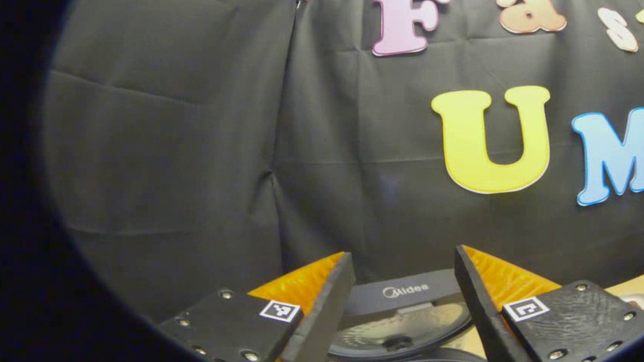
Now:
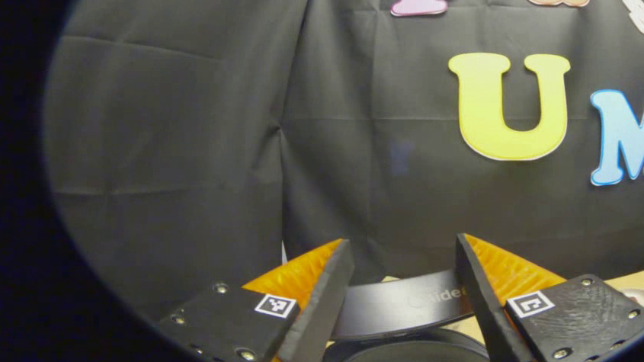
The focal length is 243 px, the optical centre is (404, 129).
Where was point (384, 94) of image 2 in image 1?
[371, 136]
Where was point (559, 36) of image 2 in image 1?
[538, 65]
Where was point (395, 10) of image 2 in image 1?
[376, 50]
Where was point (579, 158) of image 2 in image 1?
[564, 182]
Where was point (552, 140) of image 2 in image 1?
[536, 170]
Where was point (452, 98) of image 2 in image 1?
[437, 138]
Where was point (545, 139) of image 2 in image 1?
[529, 169]
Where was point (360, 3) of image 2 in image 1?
[342, 43]
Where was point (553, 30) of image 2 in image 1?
[532, 58]
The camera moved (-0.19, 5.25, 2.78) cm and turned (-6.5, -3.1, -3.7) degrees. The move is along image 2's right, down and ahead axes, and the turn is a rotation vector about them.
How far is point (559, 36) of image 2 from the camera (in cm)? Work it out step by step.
In image 1: (538, 65)
Lens distortion: too large to triangulate
Depth ≈ 60.6 cm
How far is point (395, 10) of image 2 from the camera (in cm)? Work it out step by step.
In image 1: (376, 50)
Lens distortion: too large to triangulate
Depth ≈ 76.0 cm
